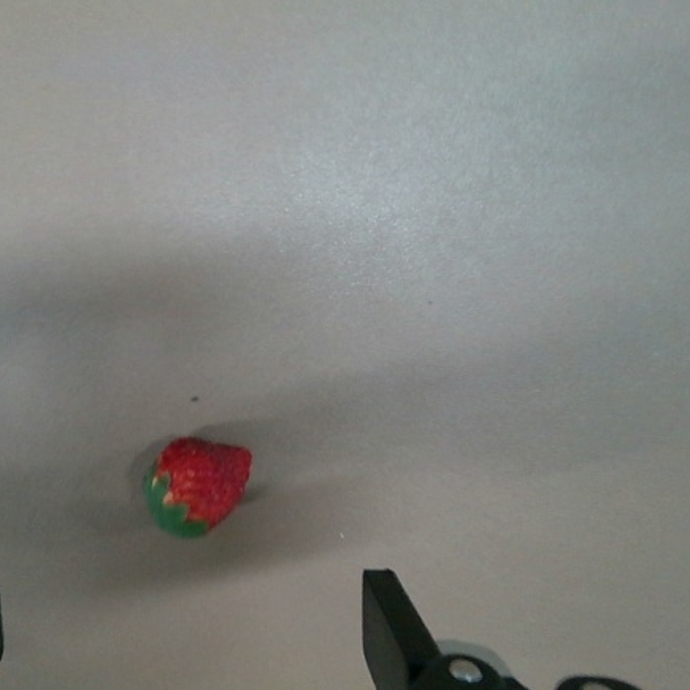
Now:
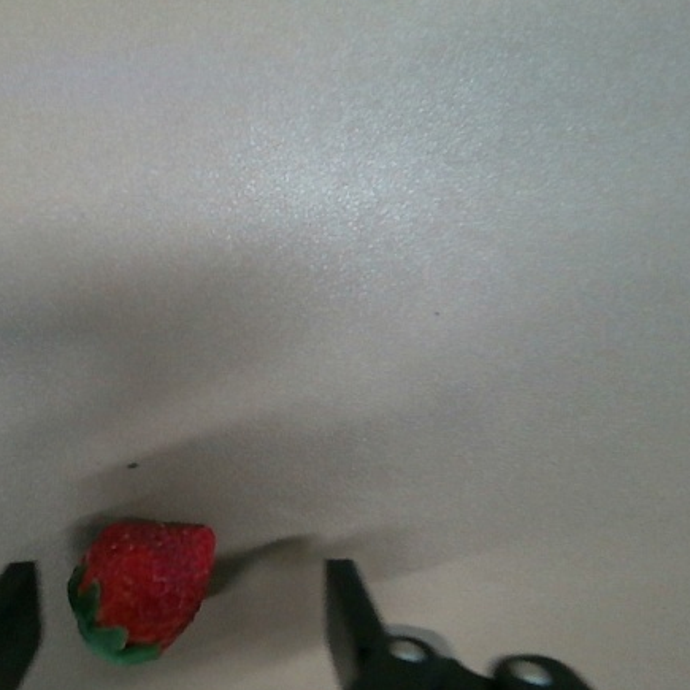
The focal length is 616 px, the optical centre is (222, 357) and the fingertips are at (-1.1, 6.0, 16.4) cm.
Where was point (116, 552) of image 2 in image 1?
[181, 456]
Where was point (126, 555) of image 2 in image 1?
[188, 459]
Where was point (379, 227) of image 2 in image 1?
[391, 235]
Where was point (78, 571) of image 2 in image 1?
[153, 467]
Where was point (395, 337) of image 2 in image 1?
[397, 317]
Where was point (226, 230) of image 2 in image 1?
[277, 229]
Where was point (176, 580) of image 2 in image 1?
[224, 480]
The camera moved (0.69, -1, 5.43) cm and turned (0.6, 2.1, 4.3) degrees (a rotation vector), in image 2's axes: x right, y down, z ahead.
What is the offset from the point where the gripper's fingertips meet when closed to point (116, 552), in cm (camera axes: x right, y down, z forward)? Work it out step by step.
Match in image 1: (181, 456)
Lens distortion: small
With the camera's turn undone = (181, 456) rotated by (-0.6, -2.1, -4.3) degrees = (166, 467)
Parallax in y = 467 - 552 = -85 px
Pixels from centre = 467 - 357 = 110 px
Depth = (focal length * move down - pixels from centre * move ahead) / parallax = (616 * (-1) - 110 * 5.43) / (-85) = (-616 - 597.3) / (-85) = -1213.3 / (-85) = 14.3 cm
Right of the camera = (x - centre x) * depth / focal length = (116 - 222) * 14.3 / 616 = -2.5 cm
Down from the camera = (y - centre y) * depth / focal length = (552 - 357) * 14.3 / 616 = 4.5 cm
Offset = (right, down, depth) - fingertips = (-2.5, 4.5, 14.3) - (-1.1, 6.0, 16.4) = (-1.4, -1.5, -2.1) cm
Between the fingers? maybe
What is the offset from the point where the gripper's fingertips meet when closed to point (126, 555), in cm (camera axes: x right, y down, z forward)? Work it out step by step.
Match in image 1: (188, 459)
Lens distortion: small
With the camera's turn undone = (188, 459) rotated by (-0.6, -2.1, -4.3) degrees = (173, 469)
Parallax in y = 469 - 555 = -86 px
Pixels from centre = 469 - 357 = 112 px
Depth = (focal length * move down - pixels from centre * move ahead) / parallax = (616 * (-1) - 112 * 5.43) / (-86) = (-616 - 608.16) / (-86) = -1224.16 / (-86) = 14.2 cm
Right of the camera = (x - centre x) * depth / focal length = (126 - 222) * 14.2 / 616 = -2.2 cm
Down from the camera = (y - centre y) * depth / focal length = (555 - 357) * 14.2 / 616 = 4.6 cm
Offset = (right, down, depth) - fingertips = (-2.2, 4.6, 14.2) - (-1.1, 6.0, 16.4) = (-1.1, -1.4, -2.2) cm
Between the fingers? maybe
